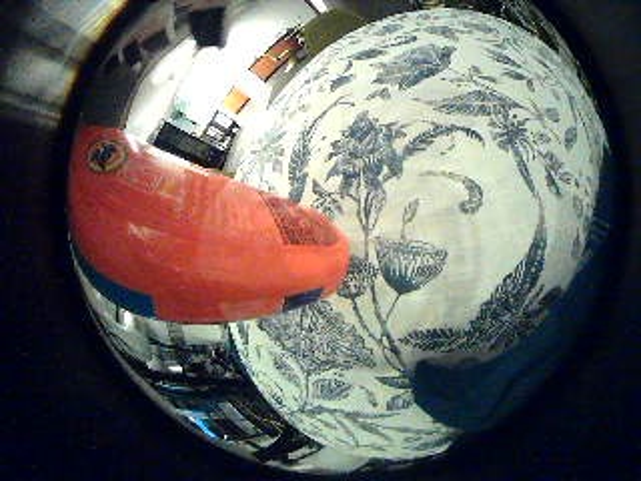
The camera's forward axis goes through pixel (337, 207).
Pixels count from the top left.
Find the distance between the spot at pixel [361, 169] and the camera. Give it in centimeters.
~11.7 centimeters

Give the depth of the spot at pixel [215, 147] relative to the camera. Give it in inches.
~110.4 inches

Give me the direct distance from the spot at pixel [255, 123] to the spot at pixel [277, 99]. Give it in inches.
~129.7 inches

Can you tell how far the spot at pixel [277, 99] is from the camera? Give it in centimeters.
~27.6 centimeters

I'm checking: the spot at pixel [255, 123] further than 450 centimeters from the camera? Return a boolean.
False

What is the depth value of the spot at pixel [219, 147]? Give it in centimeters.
~290.3 centimeters

